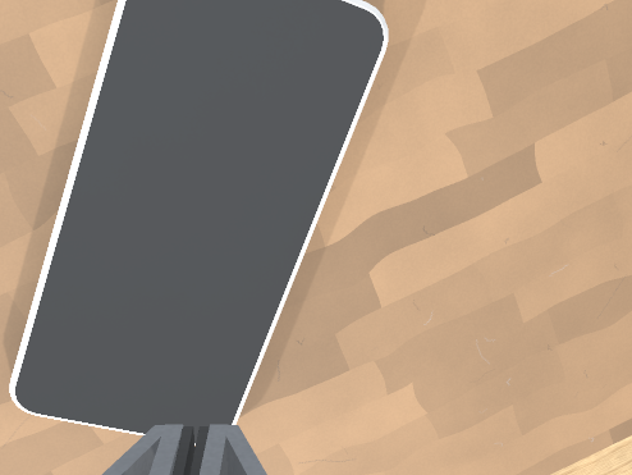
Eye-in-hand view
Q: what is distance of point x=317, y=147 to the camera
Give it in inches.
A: Approximately 9.0 inches.
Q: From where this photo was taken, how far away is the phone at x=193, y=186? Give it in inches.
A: Close to 8.8 inches.
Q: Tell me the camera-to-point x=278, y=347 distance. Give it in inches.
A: Its depth is about 10.3 inches.
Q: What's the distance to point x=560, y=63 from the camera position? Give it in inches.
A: The depth is 9.5 inches.
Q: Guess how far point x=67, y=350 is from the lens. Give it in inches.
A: Roughly 9.3 inches.
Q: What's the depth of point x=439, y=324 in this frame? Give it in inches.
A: About 10.7 inches.
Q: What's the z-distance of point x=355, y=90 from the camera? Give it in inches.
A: Point x=355, y=90 sits about 8.8 inches away.
